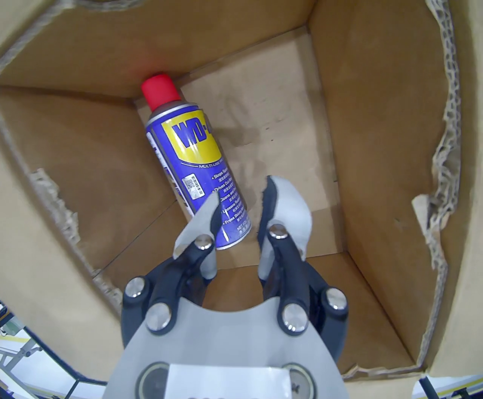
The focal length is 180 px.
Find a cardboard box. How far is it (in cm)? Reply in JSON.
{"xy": [74, 62], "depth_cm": 11.2}
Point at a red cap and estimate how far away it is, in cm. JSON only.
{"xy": [160, 90], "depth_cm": 17.5}
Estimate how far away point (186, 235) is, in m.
0.093
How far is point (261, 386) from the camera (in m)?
0.042
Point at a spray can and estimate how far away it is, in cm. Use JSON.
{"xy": [178, 133], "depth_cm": 17.0}
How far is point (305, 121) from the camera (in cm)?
20.7
